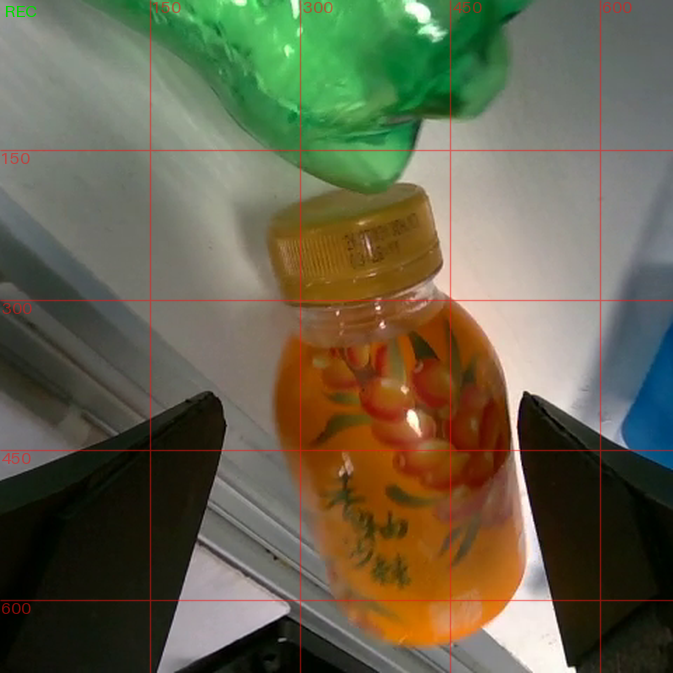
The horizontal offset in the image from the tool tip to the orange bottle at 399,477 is 0.008 m right.
